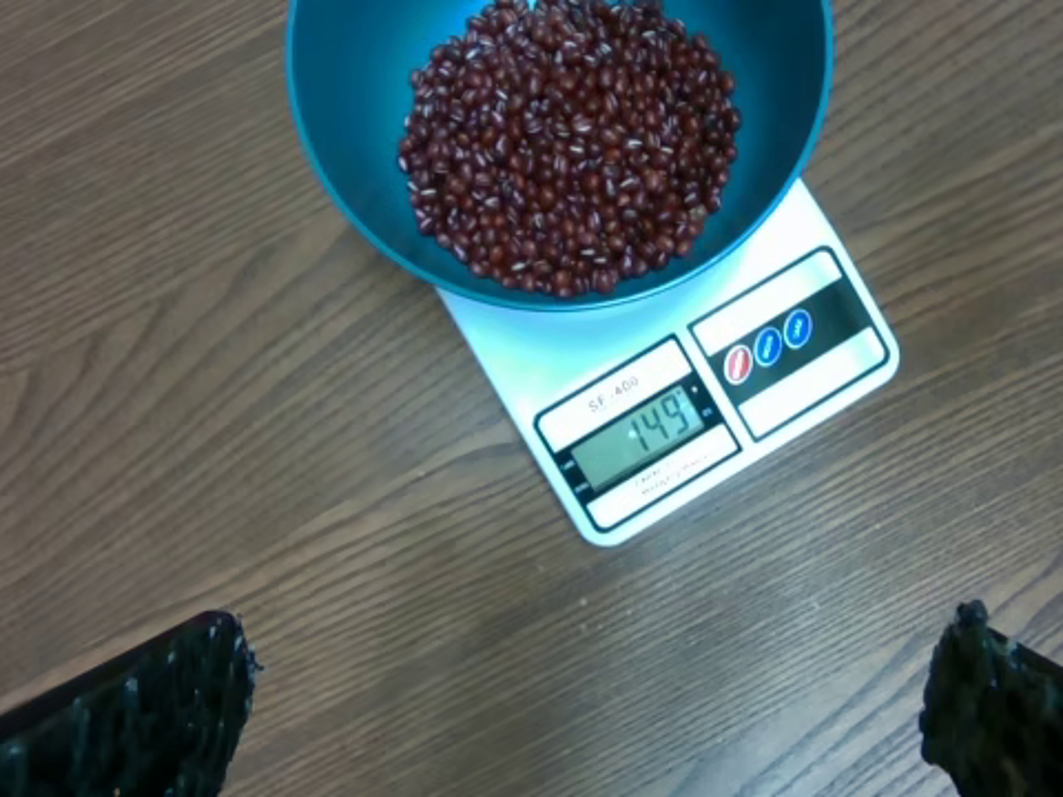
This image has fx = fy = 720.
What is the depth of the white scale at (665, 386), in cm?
29.4
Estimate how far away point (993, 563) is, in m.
0.305
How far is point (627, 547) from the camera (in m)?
0.306
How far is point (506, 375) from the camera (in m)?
0.290
